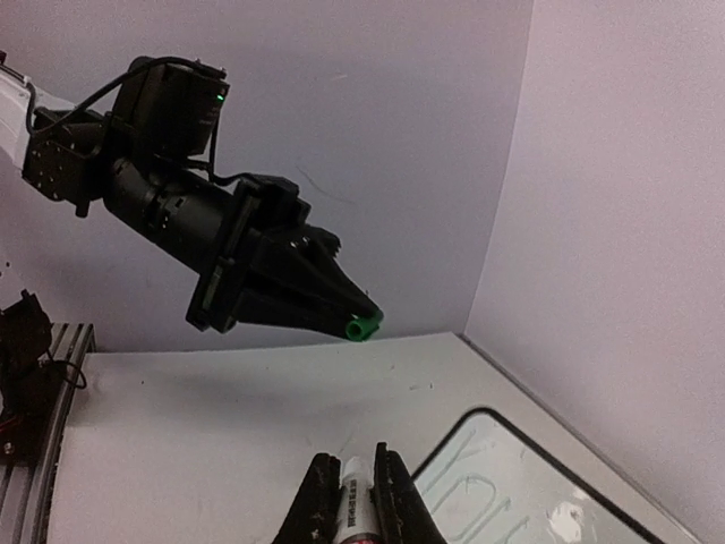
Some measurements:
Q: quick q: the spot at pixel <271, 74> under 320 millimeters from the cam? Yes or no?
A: No.
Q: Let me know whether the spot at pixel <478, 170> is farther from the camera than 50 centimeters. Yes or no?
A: Yes.
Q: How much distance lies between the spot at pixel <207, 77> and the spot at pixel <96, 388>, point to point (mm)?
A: 460 millimeters.
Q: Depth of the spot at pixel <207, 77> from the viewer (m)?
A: 0.212 meters.
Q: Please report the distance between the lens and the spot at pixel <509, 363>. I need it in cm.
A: 72.5 centimeters.
